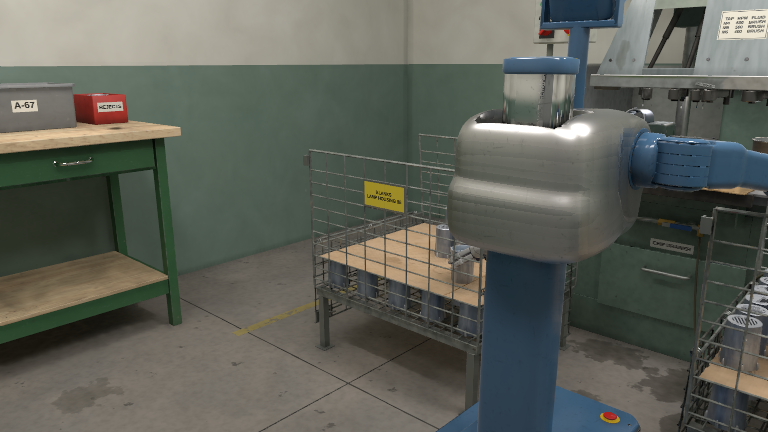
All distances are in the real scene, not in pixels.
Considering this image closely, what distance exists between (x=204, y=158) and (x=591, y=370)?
7.495 ft

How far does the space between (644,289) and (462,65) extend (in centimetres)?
225.2

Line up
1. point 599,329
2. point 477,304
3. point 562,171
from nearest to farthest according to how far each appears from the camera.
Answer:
point 562,171
point 477,304
point 599,329

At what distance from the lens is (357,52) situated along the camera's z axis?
4037 mm

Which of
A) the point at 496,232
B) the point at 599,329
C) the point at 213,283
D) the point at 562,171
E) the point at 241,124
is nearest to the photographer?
the point at 562,171

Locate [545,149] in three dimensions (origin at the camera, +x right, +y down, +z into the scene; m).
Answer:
(0.287, -0.118, 1.040)

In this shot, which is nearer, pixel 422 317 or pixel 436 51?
pixel 422 317

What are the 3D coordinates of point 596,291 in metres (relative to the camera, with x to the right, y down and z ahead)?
(0.922, 0.328, 2.541)

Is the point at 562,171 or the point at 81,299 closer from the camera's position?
the point at 562,171

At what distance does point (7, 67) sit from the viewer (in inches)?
99.59

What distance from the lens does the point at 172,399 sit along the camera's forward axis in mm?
2088

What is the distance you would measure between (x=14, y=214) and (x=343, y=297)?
158.3 cm

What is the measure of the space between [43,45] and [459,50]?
2.564 metres

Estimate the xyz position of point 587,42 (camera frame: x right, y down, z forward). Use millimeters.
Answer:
(423, -361, 1217)

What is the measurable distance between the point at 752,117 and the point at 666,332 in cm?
99.3

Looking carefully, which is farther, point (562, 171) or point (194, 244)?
point (194, 244)

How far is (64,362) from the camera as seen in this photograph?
235.0 cm

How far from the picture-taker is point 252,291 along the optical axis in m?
3.075

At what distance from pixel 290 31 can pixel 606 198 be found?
9.580 feet

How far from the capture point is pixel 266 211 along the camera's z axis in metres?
3.686

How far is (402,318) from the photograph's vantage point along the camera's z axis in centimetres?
209.9

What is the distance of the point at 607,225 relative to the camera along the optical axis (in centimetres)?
109.4

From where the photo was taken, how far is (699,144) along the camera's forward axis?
1130 mm
